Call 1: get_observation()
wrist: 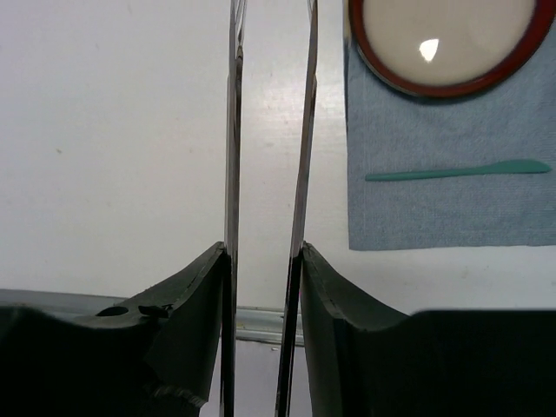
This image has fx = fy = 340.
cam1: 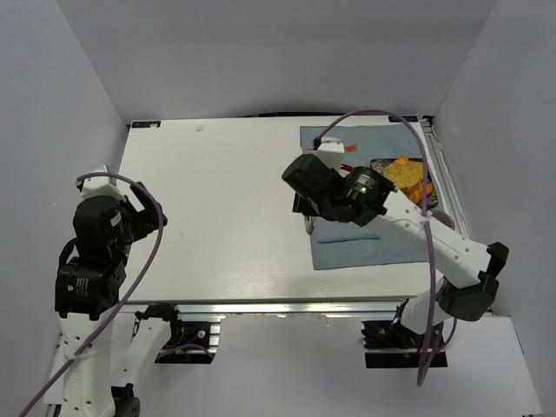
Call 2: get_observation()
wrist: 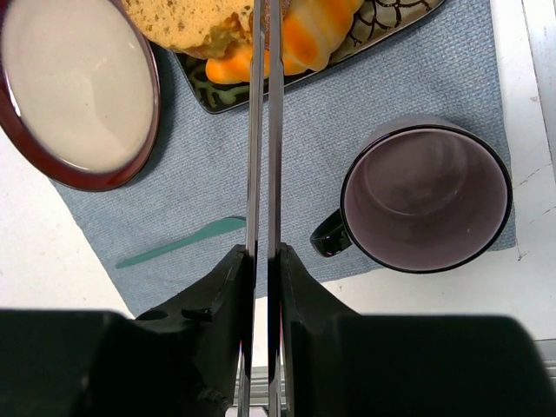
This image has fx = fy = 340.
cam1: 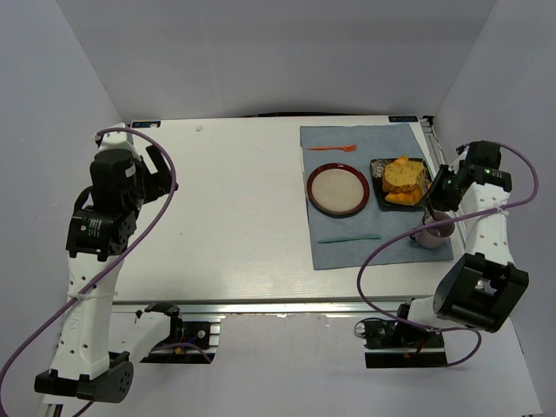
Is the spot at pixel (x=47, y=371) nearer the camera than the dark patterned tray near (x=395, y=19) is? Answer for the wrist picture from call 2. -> Yes
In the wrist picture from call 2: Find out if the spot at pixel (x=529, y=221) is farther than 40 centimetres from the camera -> No
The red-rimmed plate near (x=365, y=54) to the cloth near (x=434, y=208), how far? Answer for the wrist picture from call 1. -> 18.8 centimetres
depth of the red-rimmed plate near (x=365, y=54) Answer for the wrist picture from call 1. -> 36.5 centimetres
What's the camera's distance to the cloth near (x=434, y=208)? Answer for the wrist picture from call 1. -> 38.5 centimetres
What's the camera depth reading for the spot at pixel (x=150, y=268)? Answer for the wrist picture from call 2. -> 38.4 centimetres
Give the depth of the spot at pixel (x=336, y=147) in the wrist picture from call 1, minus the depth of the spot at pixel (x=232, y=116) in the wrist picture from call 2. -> 11.2 centimetres
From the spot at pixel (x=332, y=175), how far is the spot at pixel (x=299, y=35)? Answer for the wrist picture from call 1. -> 16.7 centimetres
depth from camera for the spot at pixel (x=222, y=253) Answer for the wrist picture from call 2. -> 34.2 centimetres
